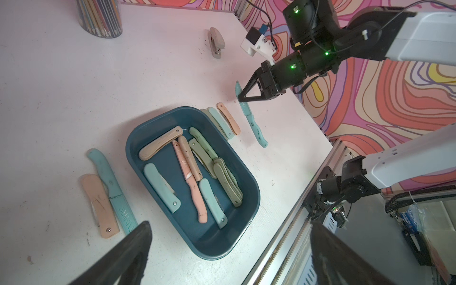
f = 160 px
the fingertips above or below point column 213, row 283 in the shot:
above
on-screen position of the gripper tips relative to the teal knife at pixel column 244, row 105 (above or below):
below
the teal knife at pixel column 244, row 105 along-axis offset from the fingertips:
14 inches
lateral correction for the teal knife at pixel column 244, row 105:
right
